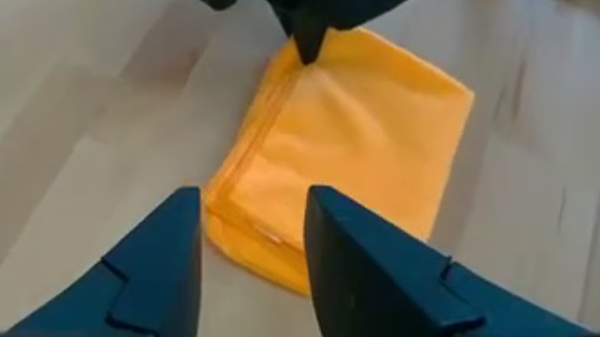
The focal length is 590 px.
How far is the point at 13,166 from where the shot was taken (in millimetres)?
387

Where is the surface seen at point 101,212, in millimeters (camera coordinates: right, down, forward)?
(-137, 31, 394)

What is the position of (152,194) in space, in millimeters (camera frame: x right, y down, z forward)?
(-105, 18, 409)

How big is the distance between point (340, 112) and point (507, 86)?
15.9cm

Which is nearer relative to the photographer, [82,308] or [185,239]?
[82,308]

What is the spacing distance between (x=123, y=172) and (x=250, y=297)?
0.406ft

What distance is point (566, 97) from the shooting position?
54.0 cm

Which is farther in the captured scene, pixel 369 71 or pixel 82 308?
pixel 369 71

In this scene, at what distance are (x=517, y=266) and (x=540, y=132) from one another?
0.392 feet

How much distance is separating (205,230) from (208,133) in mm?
74

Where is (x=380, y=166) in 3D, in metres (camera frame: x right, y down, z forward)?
(0.057, -0.002, 0.457)

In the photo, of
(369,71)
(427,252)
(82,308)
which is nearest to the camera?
(82,308)

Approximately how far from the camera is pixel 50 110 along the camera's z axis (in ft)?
1.338

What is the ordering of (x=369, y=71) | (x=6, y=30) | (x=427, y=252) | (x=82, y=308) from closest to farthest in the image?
1. (x=82, y=308)
2. (x=427, y=252)
3. (x=6, y=30)
4. (x=369, y=71)

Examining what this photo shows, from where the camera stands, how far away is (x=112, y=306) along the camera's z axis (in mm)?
62

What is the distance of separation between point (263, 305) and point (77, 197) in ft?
0.480

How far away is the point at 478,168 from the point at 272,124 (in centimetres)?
16.7

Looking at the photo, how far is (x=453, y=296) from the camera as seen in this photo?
72 millimetres

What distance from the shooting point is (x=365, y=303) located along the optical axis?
80 mm

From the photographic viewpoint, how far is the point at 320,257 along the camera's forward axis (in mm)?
91

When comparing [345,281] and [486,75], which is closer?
[345,281]

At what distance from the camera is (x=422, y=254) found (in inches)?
3.26

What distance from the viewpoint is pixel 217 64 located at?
46.0 centimetres
